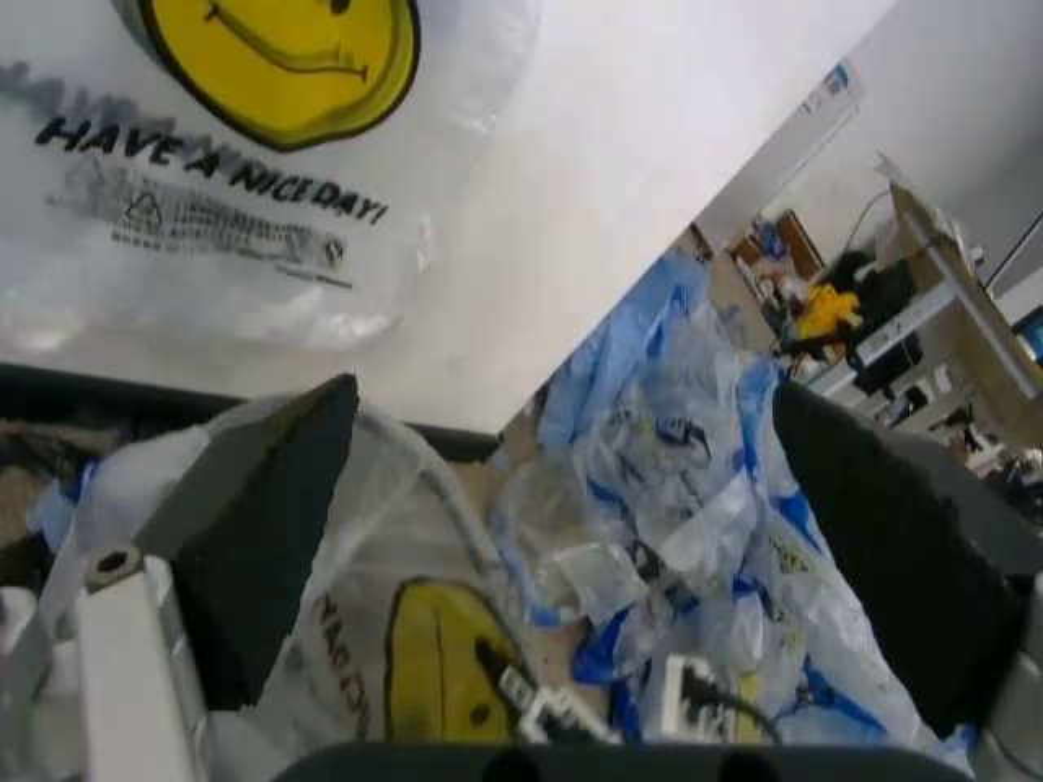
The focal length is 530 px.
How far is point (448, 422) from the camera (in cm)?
74.2
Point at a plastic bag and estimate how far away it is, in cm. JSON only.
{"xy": [230, 170], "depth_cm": 32.2}
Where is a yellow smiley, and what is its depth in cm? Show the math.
Pixel: (299, 74)
Edge pixels: (176, 75), (413, 75)
Span in the image = 413 - 176 = 237 px
True span ≈ 13.5 cm
Depth = focal length × true span / span in the image = 530 × 13.5 / 237 = 30.2 cm
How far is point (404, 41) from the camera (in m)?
0.331
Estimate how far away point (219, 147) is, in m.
0.308
